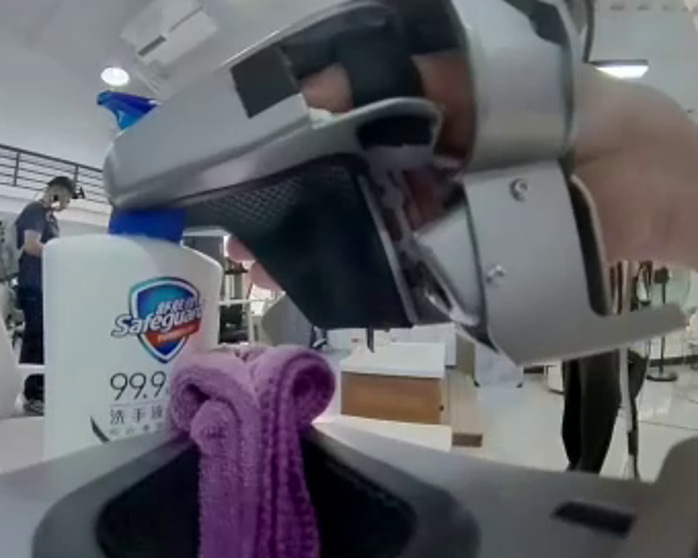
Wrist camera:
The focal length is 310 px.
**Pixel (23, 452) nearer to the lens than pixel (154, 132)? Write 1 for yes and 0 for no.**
0

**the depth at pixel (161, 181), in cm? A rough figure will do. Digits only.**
9

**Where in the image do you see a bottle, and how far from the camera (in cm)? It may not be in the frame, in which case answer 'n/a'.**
(128, 353), 9 cm

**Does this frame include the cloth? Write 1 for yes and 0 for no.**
1

